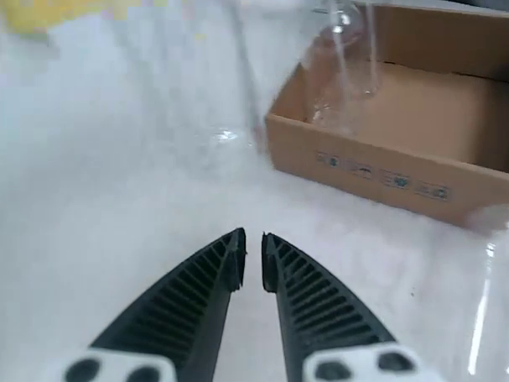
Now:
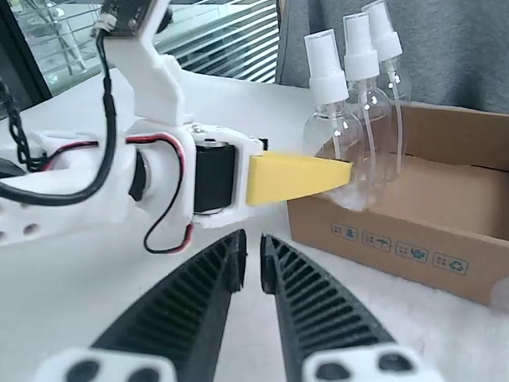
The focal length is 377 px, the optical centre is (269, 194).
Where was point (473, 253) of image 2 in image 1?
[457, 181]
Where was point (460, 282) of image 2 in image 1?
[441, 207]
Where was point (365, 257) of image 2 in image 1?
[346, 185]
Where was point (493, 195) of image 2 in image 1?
[476, 107]
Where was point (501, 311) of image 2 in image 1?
[478, 232]
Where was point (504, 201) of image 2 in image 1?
[487, 113]
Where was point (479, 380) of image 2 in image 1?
[454, 300]
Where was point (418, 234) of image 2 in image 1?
[401, 164]
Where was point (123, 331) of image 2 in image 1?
on the gripper
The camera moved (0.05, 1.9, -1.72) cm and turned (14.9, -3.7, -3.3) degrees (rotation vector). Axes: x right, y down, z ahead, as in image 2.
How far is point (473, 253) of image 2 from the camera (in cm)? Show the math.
Match in image 1: (457, 181)
Lens distortion: small
Without the rotation = (457, 181) rotated by (-14.9, 3.7, 3.3) degrees = (492, 294)
Parallax in y = 294 - 253 = 41 px
Pixels from centre = 294 - 194 = 100 px
Depth = (focal length × move down - pixels from centre × move ahead) / parallax = (377 × 1.9 - 100 × (-1.72)) / 41 = (716.3 - (-172)) / 41 = 888.3 / 41 = 21.7 cm
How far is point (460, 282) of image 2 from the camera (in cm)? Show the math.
Match in image 1: (441, 207)
Lens distortion: small
Without the rotation = (441, 207) rotated by (-14.9, 3.7, 3.3) degrees = (477, 322)
Parallax in y = 322 - 282 = 40 px
Pixels from centre = 322 - 194 = 128 px
Depth = (focal length × move down - pixels from centre × move ahead) / parallax = (377 × 1.9 - 128 × (-1.72)) / 40 = (716.3 - (-220.16)) / 40 = 936.46 / 40 = 23.4 cm
